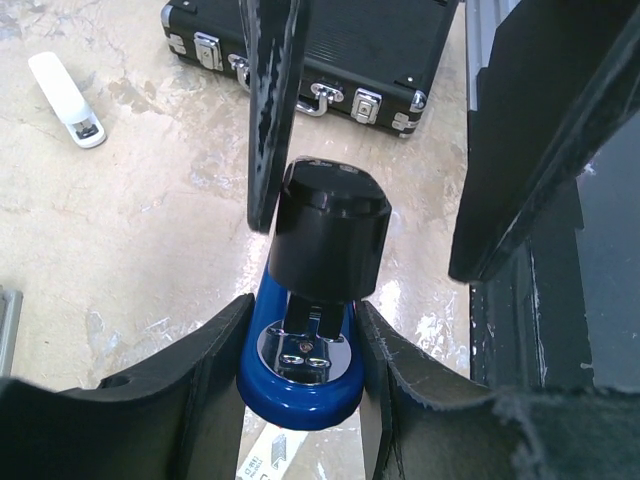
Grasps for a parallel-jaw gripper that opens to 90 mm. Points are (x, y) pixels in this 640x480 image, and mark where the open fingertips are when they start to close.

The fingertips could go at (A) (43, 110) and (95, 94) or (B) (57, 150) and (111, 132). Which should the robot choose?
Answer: A

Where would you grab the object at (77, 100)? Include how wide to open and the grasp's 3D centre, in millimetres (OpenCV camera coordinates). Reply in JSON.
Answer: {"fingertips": [[44, 110], [93, 92]], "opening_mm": 49, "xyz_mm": [-263, -145, 395]}

